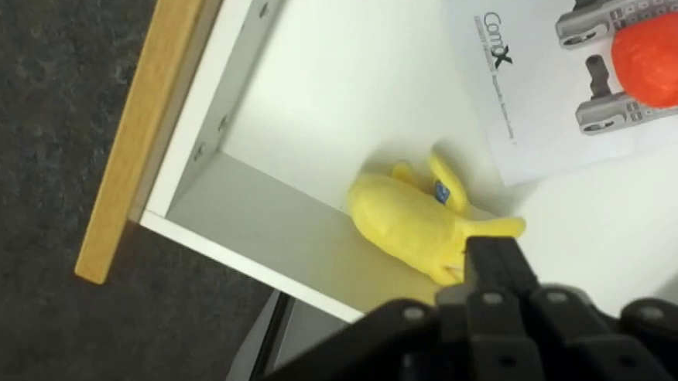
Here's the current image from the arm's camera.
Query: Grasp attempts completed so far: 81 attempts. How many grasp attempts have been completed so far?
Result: A total of 81 grasp attempts have been completed.
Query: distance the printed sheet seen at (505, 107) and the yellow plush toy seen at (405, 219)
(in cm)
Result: 10.1 cm
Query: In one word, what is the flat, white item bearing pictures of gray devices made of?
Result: Paper
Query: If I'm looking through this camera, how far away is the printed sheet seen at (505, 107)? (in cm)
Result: 37.6 cm
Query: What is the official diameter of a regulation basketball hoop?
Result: 18 inches (about 46 centimeters)
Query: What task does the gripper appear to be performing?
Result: Reaching for a yellow toy in a drawer
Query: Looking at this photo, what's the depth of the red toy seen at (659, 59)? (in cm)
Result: 30.8 cm
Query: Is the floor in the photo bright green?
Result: No, the floor is dark gray.
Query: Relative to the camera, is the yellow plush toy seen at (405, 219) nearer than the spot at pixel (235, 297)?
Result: Yes
